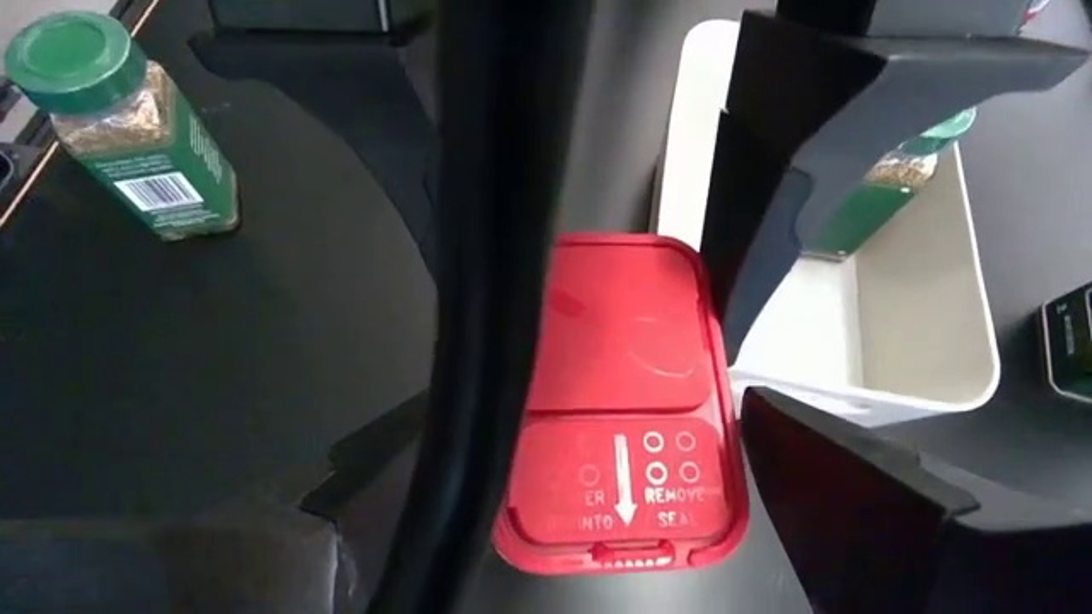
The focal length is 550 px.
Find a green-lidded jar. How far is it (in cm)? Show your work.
Pixel: (130, 130)
Endpoints: (83, 163), (176, 91)
Size in the image = √((176 - 83)² + (163 - 91)²) = 118 px
Physical size ≈ 5.0 cm
Distance = focal length × physical size / size in the image = 550 × 5.0 / 118 = 23.3 cm
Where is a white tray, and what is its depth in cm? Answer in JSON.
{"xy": [871, 341], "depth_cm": 29.0}
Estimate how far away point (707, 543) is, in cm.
9.1
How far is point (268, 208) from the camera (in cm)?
30.8
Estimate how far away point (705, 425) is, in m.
0.099
